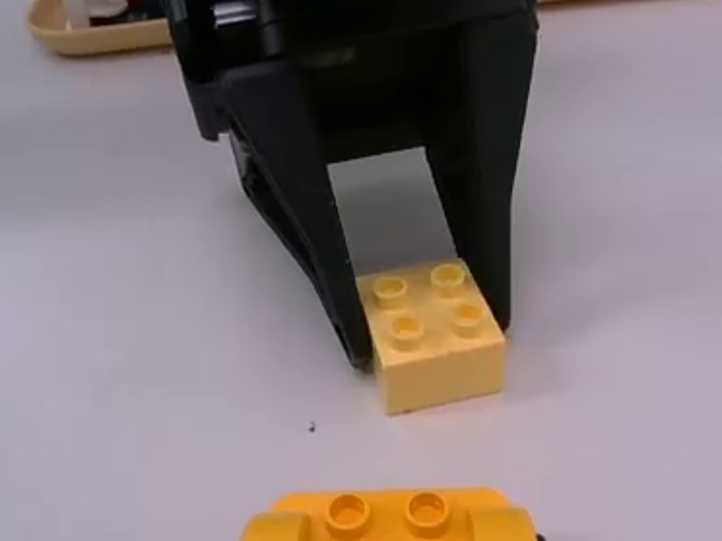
breadth of the yellow block at pixel (437, 336): 32 millimetres
the yellow block at pixel (437, 336) depth from viewpoint: 195 millimetres
